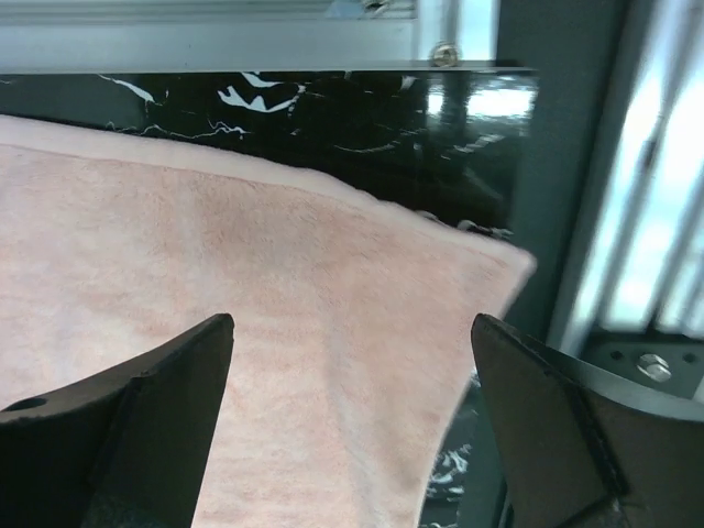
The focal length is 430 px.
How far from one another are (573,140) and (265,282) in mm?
175

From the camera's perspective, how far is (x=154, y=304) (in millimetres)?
255

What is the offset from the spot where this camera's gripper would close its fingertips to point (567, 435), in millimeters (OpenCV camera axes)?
(43, 13, -65)

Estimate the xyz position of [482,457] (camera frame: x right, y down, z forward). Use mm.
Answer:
(89, 134, 304)

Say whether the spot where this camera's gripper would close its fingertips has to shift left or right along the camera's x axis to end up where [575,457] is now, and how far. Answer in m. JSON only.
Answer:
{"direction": "right", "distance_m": 0.043}

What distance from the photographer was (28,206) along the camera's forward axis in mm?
230

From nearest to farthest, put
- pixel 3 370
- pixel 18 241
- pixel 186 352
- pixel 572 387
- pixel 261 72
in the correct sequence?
pixel 572 387
pixel 186 352
pixel 261 72
pixel 18 241
pixel 3 370

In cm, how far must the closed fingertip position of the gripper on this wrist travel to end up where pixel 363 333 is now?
10.7

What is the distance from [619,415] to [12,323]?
12.89 inches

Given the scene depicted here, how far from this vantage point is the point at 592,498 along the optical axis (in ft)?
0.249

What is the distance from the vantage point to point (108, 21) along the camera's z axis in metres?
0.198

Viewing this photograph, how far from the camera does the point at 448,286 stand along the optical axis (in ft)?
0.776

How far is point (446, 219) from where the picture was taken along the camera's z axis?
0.218 m

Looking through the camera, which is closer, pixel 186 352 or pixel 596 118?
pixel 186 352

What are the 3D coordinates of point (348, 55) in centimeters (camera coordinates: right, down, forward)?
(-0.4, -9.9, 19.9)

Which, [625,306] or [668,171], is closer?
[668,171]

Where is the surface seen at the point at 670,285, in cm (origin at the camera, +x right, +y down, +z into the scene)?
(16.6, 0.9, 22.6)

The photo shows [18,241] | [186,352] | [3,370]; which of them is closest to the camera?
[186,352]

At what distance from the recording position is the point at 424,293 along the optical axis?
239 mm

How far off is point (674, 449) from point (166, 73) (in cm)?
22.0

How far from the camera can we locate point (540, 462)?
9.7 centimetres

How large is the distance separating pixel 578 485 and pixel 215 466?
0.997 feet

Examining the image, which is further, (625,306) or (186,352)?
(625,306)

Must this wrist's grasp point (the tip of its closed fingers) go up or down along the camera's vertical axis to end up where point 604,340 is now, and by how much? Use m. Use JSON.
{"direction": "down", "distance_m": 0.021}

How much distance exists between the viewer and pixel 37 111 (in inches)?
8.14

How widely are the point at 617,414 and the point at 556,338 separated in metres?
0.206

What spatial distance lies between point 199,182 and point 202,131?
0.025 m
